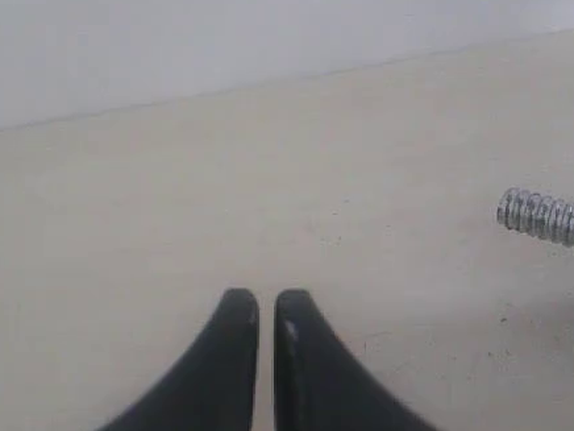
[request] Tell me how far it is between pixel (327, 197) and pixel (21, 261). (Unit: centimetres) Just the number.
[reply] 23.6
[request] What distance is pixel (238, 253) from the camera at? (Unit: centimetres) Just the number.
[reply] 45.9
[request] Please tell me the depth of pixel (86, 397) as seen from the camera. (Unit: centimetres) Just the number.
[reply] 37.1
[request] Need depth of pixel (327, 197) from the camera. (Unit: centimetres) Just the number.
[reply] 50.1
[request] Is pixel (32, 251) at a shallower depth than pixel (136, 368)? Answer yes or no.
[reply] no
[request] What is the distance between the camera and pixel (21, 261)? (Unit: centimetres) Just the number.
[reply] 49.0
